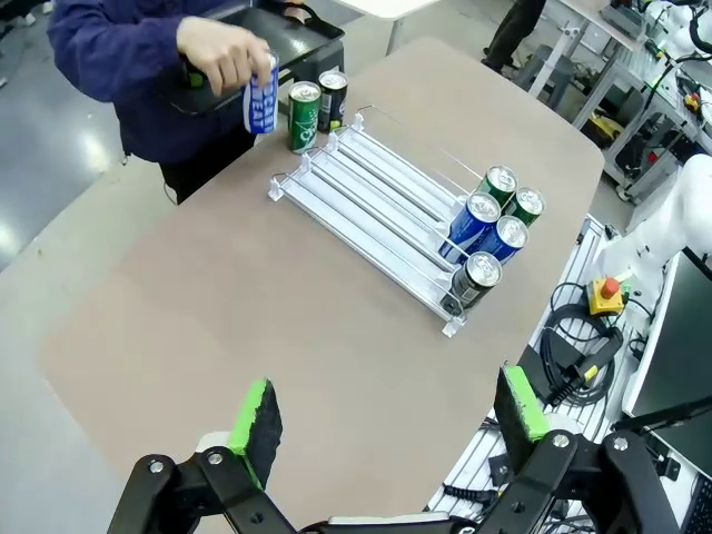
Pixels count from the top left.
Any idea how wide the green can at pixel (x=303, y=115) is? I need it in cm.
~4.9 cm.
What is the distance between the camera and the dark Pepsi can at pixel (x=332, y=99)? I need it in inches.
~26.0 in.
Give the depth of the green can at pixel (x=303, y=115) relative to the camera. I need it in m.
~0.624 m.
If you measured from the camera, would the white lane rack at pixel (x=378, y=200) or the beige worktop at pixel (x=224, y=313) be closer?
The beige worktop.
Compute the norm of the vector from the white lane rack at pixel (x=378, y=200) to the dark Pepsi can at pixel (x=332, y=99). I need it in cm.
~19.8 cm.
